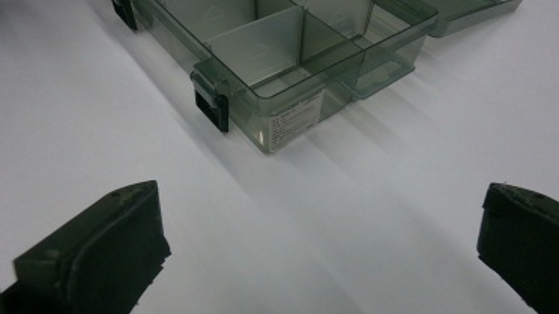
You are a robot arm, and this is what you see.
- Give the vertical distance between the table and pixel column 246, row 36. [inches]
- 1.5 inches
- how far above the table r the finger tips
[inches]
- 1.8 inches
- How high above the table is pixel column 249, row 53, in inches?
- 1.1 inches
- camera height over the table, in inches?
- 5.6 inches
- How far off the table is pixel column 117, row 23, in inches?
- 0.0 inches
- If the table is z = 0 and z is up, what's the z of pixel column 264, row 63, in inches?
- 0.7 inches
